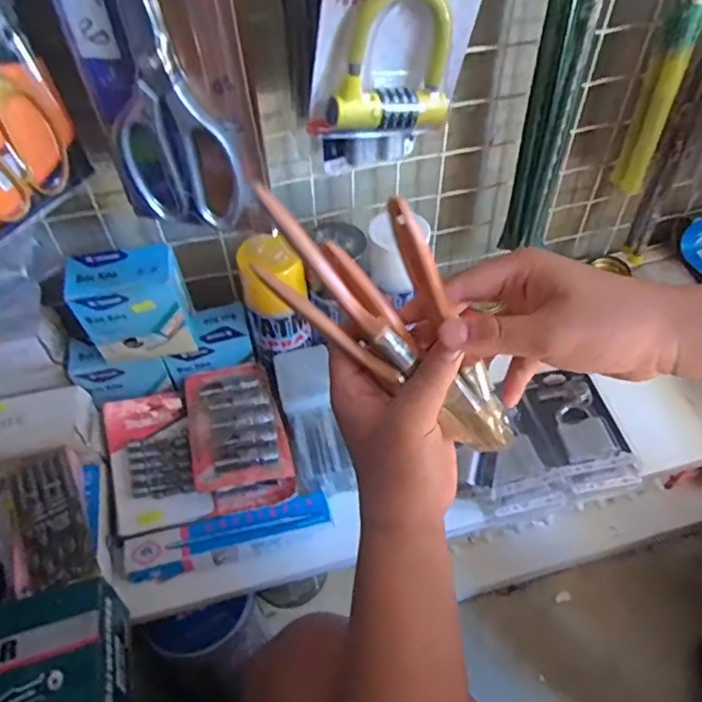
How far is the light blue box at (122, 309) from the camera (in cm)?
54.6
